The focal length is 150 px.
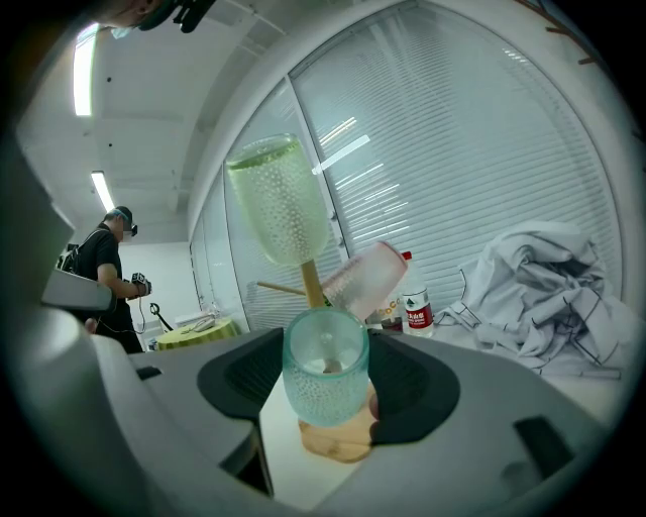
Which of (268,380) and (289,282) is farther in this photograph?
(289,282)

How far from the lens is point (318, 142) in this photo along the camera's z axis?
61.0 centimetres

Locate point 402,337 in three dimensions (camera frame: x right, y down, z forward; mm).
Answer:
(42, 45, 70)

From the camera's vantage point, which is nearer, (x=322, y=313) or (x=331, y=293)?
(x=322, y=313)

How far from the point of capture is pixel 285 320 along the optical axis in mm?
846

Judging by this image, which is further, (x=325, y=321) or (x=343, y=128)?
(x=343, y=128)

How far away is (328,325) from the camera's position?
9.4cm

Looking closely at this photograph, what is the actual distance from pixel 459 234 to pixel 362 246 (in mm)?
317

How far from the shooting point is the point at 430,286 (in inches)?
16.53

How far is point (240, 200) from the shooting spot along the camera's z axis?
0.338 ft

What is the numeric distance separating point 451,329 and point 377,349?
0.393 metres

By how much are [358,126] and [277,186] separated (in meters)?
0.637

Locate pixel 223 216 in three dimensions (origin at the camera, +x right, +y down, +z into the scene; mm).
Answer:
(-992, -371, 1322)

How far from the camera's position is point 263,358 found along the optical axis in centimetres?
6.9

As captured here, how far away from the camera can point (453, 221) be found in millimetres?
363

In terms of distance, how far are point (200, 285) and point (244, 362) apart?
360.2 centimetres

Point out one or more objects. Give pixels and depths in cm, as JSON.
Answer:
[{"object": "mug tree", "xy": [311, 283], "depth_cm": 18.6}, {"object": "pale green cup", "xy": [279, 197], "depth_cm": 9.6}, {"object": "teal dimpled cup", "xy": [326, 369], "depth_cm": 8.0}, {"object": "pink cup", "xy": [364, 281], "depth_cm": 17.6}]

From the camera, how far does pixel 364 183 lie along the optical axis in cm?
51.4
